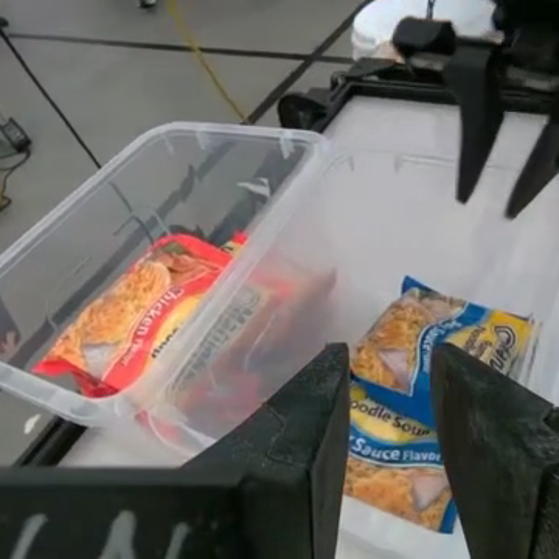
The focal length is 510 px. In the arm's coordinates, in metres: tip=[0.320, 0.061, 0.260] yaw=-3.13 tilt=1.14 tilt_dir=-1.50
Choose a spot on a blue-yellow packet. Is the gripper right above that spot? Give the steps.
Blue-yellow packet: at (427, 319)
Going straight down, the gripper lands at: (411, 547)
Offset right in the image ≈ 0.026 m
Offset up in the image ≈ 0.195 m
Image right, in the arm's axes = (cos(yaw), sin(yaw)) = (cos(-3.13), sin(-3.13)) = (-1.000, -0.012)
Image up, in the arm's axes = (-sin(yaw), cos(yaw)) = (0.012, -1.000)
Move = offset right × image right + offset up × image up = 0.026 × (-1.000, -0.012) + 0.195 × (0.012, -1.000) = (-0.024, -0.195) m
New position = tip + move = (0.320, 0.061) + (-0.024, -0.195) = (0.296, -0.134) m
Length of the move = √((-0.024)² + (-0.195)²) = 0.196 m
Lined up (within 0.02 m)? 0.196 ≥ 0.02, so no
